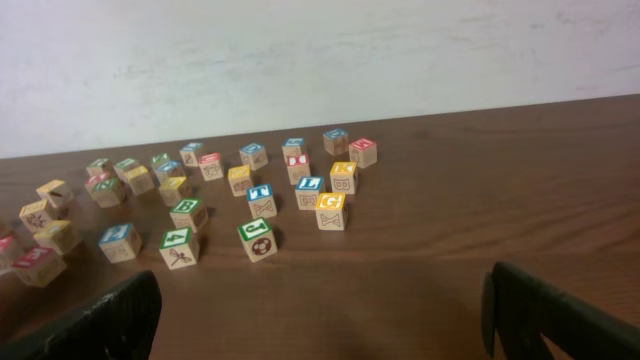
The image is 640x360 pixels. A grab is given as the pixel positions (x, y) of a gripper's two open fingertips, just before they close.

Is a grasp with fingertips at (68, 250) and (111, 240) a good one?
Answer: No

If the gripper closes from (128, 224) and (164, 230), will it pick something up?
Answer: No

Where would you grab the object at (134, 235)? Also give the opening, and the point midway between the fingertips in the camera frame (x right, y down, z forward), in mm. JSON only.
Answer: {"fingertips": [[102, 260], [145, 245]], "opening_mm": 47, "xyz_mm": [-220, 85, 367]}

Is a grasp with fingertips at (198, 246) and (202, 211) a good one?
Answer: No

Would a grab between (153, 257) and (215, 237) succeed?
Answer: Yes

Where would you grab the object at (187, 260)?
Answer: [[160, 258], [208, 247]]

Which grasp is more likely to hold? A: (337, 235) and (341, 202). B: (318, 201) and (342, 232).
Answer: A

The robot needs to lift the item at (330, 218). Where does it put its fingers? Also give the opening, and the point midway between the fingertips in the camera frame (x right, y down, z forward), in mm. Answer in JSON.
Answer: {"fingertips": [[308, 214], [359, 221]], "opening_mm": 62, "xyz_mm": [18, 44, 366]}

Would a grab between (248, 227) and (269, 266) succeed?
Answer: Yes

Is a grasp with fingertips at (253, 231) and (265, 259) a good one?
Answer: Yes

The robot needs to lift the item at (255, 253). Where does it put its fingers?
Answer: [[236, 255], [282, 235]]

